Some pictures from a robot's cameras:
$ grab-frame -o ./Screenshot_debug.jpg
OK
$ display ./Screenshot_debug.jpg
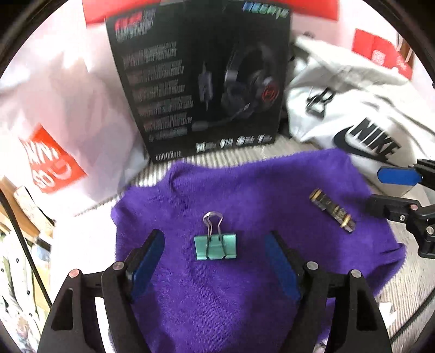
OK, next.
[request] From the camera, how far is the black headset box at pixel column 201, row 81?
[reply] 6.6 in
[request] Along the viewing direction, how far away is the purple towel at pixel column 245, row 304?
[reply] 5.4 in
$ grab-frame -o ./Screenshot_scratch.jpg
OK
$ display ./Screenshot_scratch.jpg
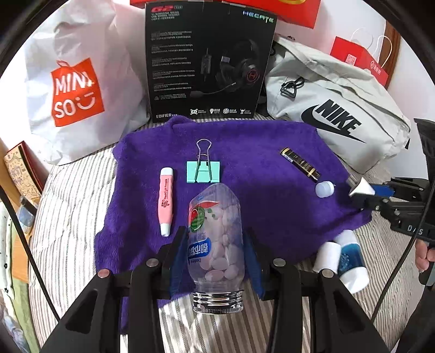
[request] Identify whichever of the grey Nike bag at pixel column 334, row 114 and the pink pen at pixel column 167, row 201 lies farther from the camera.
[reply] The grey Nike bag
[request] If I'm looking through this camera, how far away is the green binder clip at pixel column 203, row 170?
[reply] 8.1 in
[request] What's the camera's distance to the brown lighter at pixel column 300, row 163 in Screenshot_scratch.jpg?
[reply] 9.5 in
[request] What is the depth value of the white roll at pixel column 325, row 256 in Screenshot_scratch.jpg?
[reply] 5.3 in
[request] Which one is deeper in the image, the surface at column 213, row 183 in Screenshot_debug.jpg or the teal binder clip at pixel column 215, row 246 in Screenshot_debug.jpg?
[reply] The surface at column 213, row 183 in Screenshot_debug.jpg
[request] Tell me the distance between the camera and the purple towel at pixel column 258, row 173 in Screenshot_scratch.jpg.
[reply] 9.1 in
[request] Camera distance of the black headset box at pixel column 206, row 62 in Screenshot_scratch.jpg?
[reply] 8.5 in
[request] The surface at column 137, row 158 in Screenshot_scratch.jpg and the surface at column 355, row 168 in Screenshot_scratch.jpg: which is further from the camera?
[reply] The surface at column 355, row 168 in Screenshot_scratch.jpg
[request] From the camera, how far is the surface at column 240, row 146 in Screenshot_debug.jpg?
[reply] 10.4 in
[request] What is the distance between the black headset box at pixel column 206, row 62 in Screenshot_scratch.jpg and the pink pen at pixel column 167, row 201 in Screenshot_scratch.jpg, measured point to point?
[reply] 8.9 in
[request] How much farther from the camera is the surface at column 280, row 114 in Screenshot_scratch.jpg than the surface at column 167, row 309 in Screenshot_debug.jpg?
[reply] 6.7 in
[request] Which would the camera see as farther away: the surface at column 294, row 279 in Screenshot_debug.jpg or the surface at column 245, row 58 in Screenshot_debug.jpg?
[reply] The surface at column 245, row 58 in Screenshot_debug.jpg
